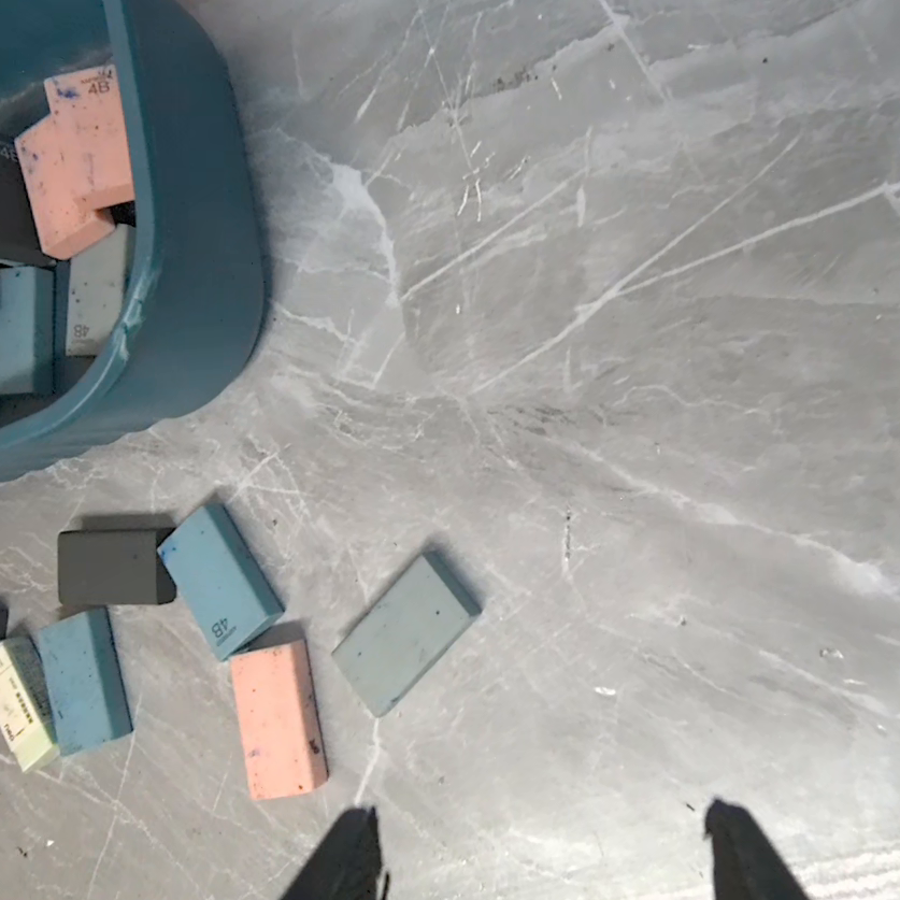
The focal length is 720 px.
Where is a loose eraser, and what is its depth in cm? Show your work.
Location: (219, 593)
Opposite edges: (183, 519), (254, 640)
Size in the image = sqrt((254 - 183)^2 + (640 - 519)^2) = 140 px
True size ≈ 4.6 cm
Distance from the camera = focal length * true size / size in the image = 720 * 4.6 / 140 = 23.7 cm
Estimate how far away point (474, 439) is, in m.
0.23
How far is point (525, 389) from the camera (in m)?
0.23
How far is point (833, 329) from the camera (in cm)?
20.2
